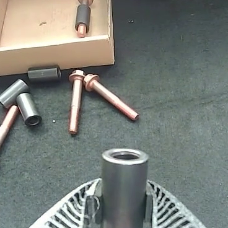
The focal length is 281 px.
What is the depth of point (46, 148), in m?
0.305
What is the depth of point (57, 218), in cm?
10.4
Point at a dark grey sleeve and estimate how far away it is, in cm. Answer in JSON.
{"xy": [124, 193], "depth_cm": 11.7}
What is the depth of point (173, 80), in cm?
33.0
